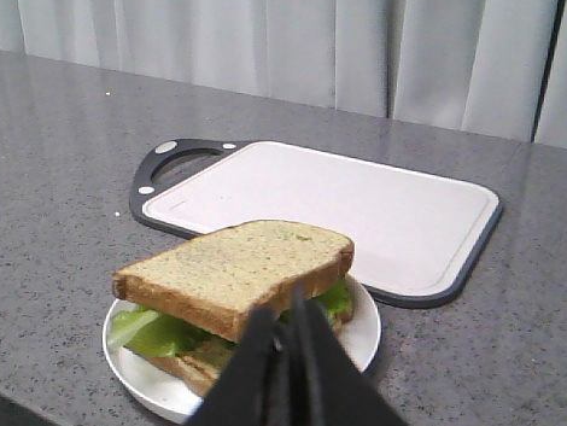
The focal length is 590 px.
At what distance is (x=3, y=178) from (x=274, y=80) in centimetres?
43.1

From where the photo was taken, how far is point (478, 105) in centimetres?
78.3

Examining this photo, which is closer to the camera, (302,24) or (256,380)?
(256,380)

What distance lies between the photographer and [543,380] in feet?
1.257

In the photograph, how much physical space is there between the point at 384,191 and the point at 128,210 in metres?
0.260

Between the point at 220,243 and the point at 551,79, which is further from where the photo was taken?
the point at 551,79

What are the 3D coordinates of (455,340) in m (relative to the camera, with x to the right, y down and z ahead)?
(0.118, 0.088, 0.417)

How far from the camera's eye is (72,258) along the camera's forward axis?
50.5 centimetres

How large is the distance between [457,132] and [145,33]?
1.811 ft

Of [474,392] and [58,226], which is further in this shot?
[58,226]

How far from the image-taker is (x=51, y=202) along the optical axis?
599mm

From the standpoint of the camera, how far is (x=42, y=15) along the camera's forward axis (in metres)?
1.108

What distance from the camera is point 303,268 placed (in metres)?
0.365

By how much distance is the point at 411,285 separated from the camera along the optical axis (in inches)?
18.23

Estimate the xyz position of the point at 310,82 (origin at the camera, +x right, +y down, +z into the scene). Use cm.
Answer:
(4.1, -19.6, 88.8)

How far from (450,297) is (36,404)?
29.4 cm

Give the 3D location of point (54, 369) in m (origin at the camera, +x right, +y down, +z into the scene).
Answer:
(-0.146, 0.100, 0.386)

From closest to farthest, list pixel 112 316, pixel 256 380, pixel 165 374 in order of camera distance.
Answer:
1. pixel 256 380
2. pixel 165 374
3. pixel 112 316

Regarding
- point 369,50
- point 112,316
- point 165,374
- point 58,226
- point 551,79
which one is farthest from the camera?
point 369,50

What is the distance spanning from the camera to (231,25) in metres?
0.917

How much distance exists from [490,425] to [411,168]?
379 mm

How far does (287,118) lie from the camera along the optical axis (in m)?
0.841

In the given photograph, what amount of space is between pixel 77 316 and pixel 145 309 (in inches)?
3.89
